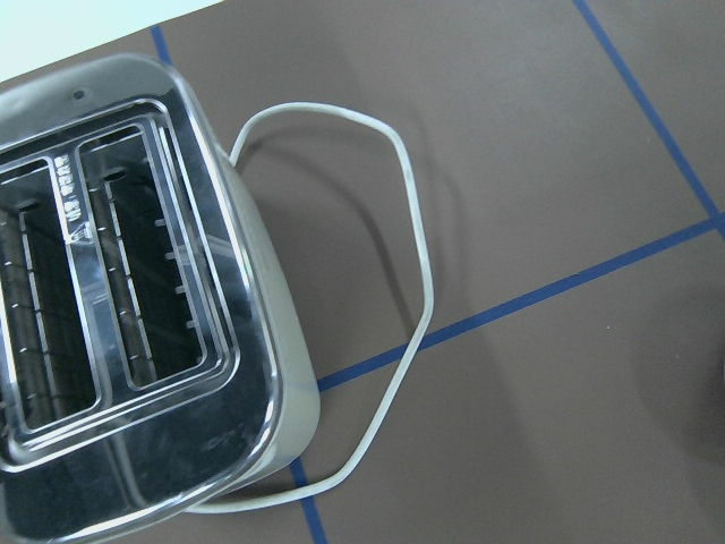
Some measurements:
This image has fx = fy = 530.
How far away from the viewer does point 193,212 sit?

Close to 0.274 m.

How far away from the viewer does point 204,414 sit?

Close to 0.243 m.

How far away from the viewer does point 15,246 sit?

Close to 0.292 m.

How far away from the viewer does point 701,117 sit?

Close to 0.478 m.

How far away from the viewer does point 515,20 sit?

Close to 0.516 m.

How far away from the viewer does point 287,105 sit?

Close to 0.496 m.

